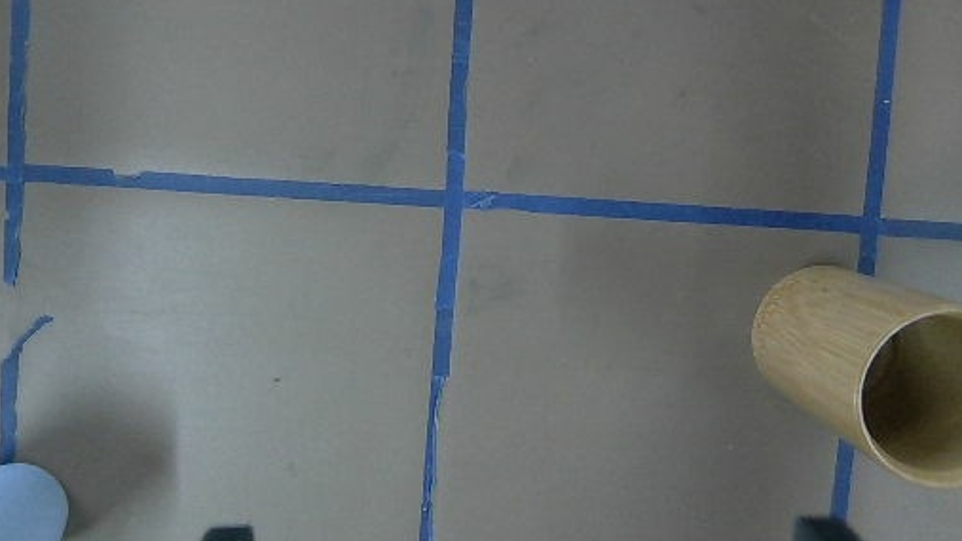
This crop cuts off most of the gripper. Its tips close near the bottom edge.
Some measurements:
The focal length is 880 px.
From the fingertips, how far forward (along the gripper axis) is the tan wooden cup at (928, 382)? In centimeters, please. The gripper's remaining advance to be level with the tan wooden cup at (928, 382) is 28.9 centimeters.
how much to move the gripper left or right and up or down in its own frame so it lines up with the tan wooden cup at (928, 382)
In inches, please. The in-plane displacement from the gripper axis to the tan wooden cup at (928, 382) amounts to 9.1 inches right and 2.2 inches down.
